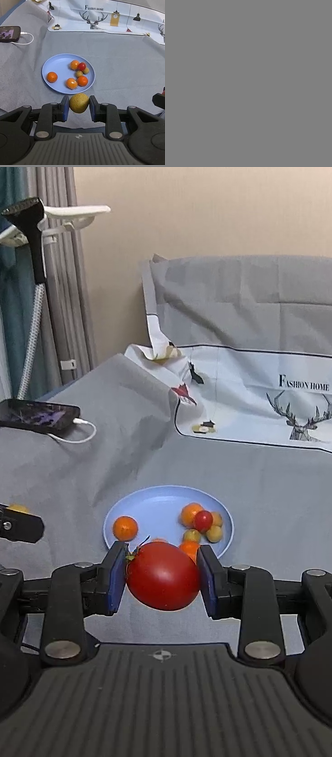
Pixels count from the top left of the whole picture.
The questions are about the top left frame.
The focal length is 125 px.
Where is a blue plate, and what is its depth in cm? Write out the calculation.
Position in the image: (56, 63)
Endpoints: (41, 70), (95, 77)
Apparent size = sqrt((95 - 41)^2 + (77 - 70)^2) = 54 px
Actual size ≈ 19.8 cm
Distance from the camera = focal length * actual size / apparent size = 125 * 19.8 / 54 = 45.8 cm
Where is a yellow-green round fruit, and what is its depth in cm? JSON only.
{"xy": [79, 103], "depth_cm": 13.0}
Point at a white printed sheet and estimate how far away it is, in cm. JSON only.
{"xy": [117, 21], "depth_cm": 79.7}
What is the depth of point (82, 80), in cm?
43.6
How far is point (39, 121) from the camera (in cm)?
7.4
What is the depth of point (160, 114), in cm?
39.9
